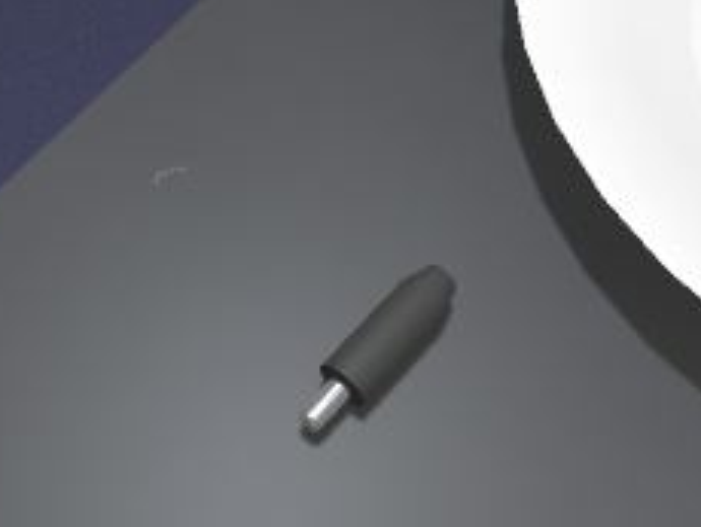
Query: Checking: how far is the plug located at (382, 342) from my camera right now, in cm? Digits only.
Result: 20.3
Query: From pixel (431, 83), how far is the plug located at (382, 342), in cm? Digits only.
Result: 7.8
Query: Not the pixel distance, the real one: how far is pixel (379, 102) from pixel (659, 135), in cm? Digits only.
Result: 6.6
